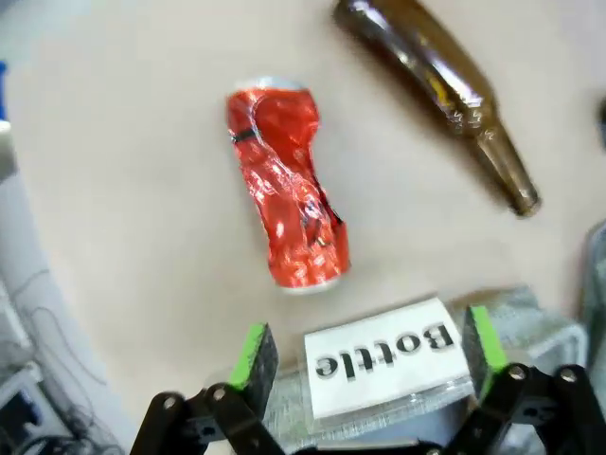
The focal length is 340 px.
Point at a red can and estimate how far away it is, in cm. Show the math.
Position in the image: (289, 203)
Opposite edges: (263, 79), (314, 285)
Size in pixels = √((314 - 263)² + (285 - 79)²) = 212 px
Physical size ≈ 12.4 cm
Distance = focal length × physical size / size in pixels = 340 × 12.4 / 212 = 19.9 cm
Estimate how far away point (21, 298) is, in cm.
117.5
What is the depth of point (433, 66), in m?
0.178
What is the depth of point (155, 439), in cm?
7.5
